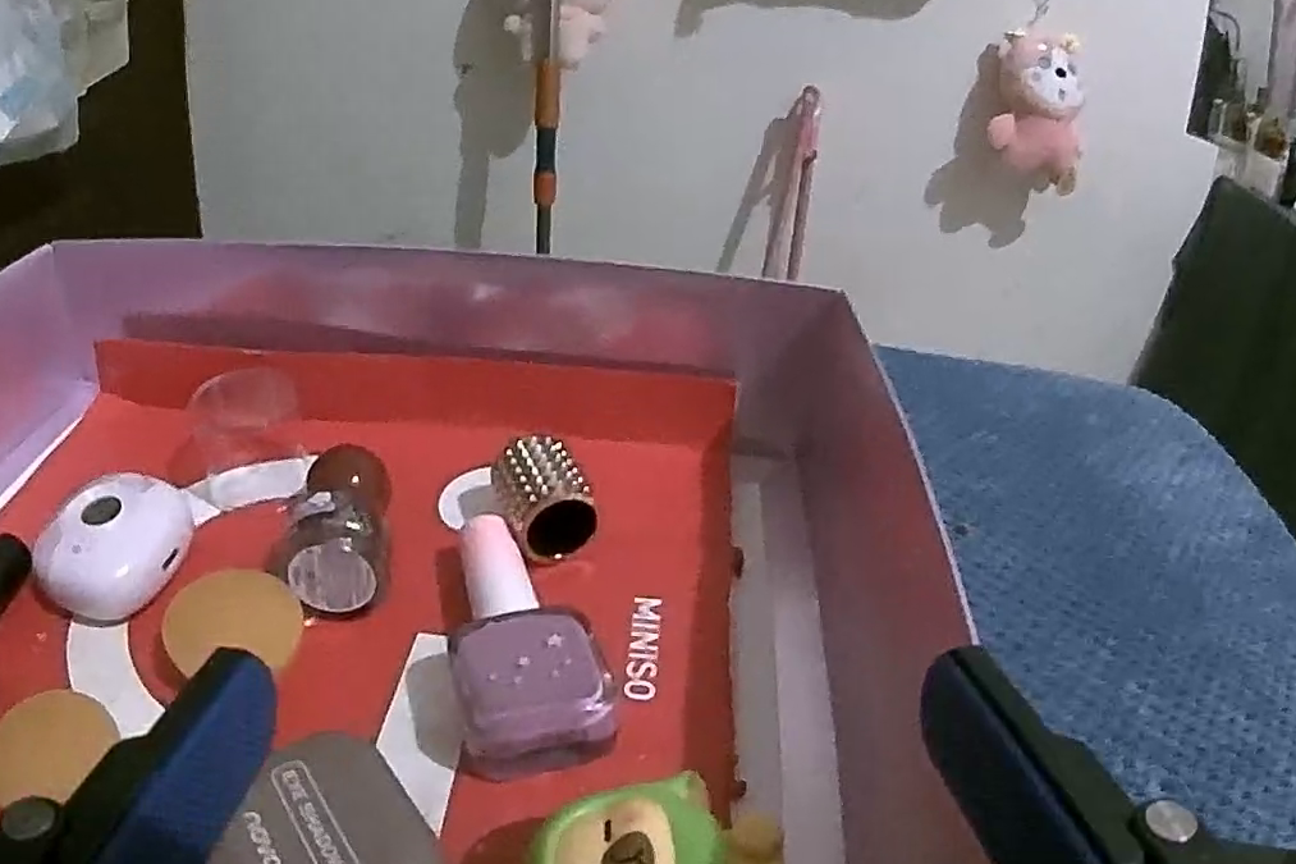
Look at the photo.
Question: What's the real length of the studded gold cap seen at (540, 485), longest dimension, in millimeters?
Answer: 37 mm

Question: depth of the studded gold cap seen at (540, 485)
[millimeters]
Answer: 217 mm

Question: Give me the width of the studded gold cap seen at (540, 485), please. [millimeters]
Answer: 25 mm

